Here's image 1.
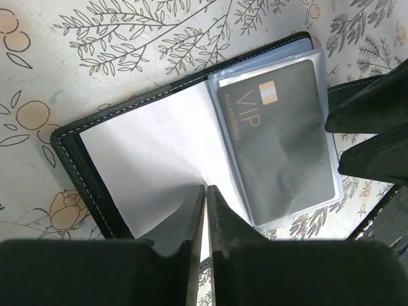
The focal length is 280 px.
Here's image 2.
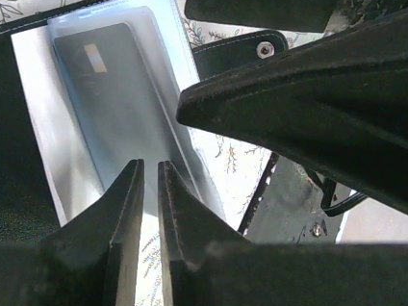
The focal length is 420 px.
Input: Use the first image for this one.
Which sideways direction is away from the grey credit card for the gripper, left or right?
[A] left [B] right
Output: A
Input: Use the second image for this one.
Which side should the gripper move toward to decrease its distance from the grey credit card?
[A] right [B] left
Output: B
